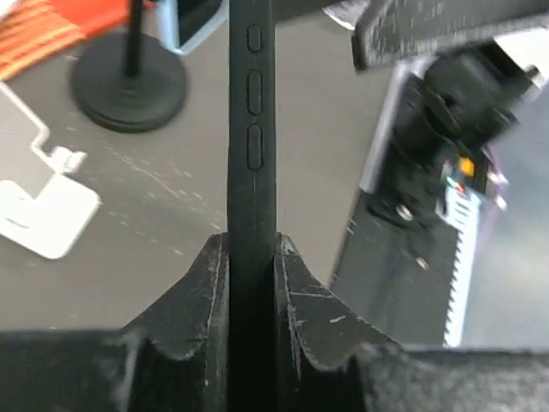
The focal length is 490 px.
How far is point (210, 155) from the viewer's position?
45.7cm

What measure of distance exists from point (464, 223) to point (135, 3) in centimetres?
37.9

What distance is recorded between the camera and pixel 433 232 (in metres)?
0.49

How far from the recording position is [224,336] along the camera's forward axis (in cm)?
9.3

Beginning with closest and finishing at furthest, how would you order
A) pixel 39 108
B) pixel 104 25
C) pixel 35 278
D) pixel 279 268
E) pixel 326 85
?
1. pixel 279 268
2. pixel 35 278
3. pixel 39 108
4. pixel 104 25
5. pixel 326 85

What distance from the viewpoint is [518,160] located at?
1.887 ft

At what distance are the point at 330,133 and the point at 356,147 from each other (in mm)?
31

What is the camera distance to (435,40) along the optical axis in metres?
0.13

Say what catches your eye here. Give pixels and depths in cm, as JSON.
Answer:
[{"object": "phone", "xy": [252, 73], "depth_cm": 11.9}]

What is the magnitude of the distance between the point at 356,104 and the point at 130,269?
0.30m

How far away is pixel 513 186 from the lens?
55.5 centimetres

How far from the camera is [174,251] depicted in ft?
1.34

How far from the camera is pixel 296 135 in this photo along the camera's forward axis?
19.59 inches

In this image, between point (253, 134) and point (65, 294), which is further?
point (65, 294)

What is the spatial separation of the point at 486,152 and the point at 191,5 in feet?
1.26

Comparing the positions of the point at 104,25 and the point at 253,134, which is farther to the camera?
the point at 104,25

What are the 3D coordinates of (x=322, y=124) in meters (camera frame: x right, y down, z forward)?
(0.051, -0.086, 0.513)

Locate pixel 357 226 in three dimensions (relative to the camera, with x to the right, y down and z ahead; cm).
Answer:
(8.0, 1.9, 47.3)
